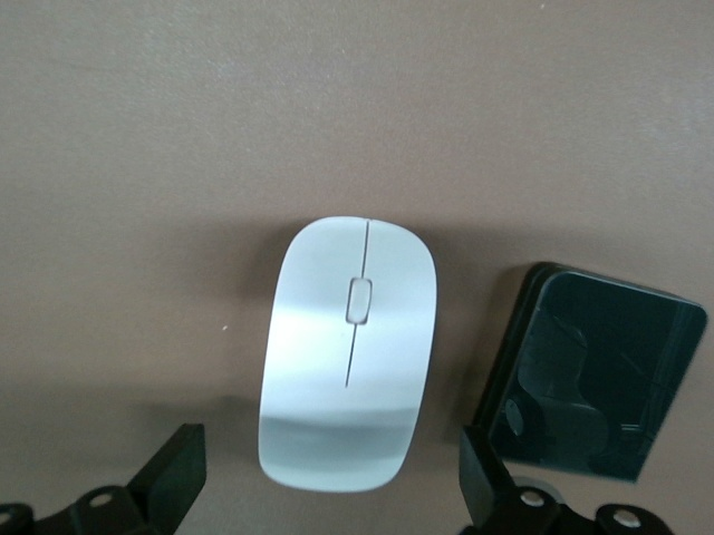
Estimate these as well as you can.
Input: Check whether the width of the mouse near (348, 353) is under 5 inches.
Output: Yes
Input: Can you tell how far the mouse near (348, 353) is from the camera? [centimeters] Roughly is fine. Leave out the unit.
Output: 16
